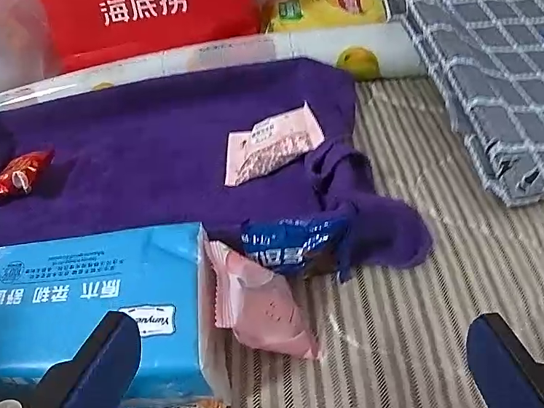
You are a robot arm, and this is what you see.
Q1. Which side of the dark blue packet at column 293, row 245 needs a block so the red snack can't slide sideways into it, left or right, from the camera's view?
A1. Left.

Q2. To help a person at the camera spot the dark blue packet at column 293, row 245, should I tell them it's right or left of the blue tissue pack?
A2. Right.

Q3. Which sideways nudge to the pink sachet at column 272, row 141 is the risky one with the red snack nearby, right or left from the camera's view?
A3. Left.

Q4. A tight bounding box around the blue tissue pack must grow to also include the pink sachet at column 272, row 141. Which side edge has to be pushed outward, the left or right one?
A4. Right.

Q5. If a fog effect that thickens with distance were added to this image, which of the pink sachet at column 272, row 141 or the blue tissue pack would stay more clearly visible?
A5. The blue tissue pack.

